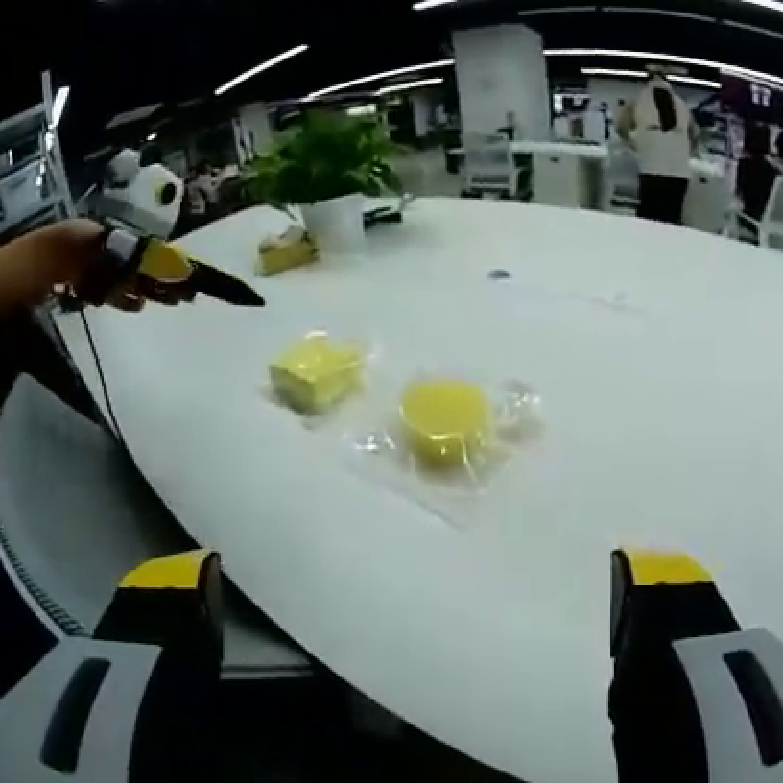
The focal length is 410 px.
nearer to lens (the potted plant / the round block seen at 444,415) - The round block
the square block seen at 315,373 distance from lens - 0.417 m
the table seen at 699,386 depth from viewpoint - 0.374 m
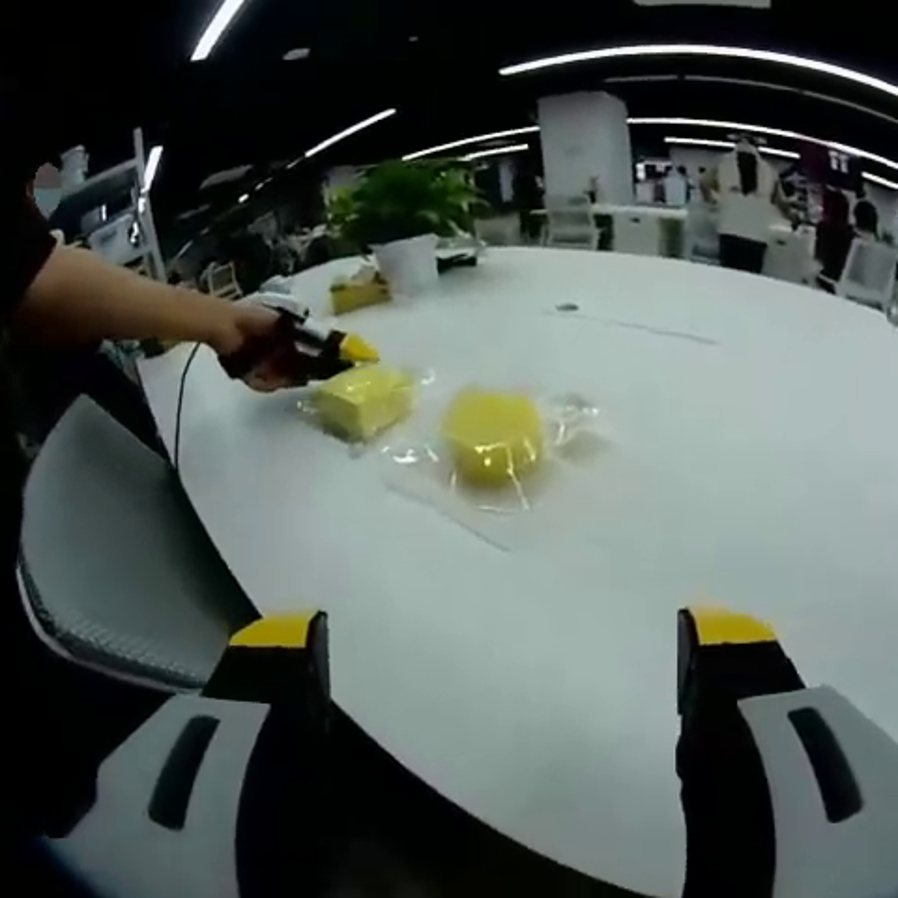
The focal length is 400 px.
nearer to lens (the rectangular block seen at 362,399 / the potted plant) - The rectangular block
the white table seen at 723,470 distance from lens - 0.281 m
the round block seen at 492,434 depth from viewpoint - 0.291 m
